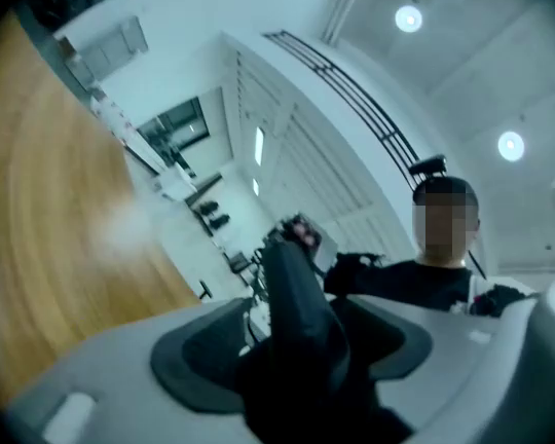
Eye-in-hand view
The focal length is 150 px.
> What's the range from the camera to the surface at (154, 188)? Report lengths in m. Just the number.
3.137
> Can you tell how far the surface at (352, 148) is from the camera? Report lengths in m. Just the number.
1.343
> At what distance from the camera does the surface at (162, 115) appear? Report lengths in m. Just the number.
2.564
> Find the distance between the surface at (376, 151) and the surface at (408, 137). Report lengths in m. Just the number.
1.211
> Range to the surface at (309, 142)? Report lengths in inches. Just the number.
81.1
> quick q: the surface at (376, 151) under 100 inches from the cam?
yes
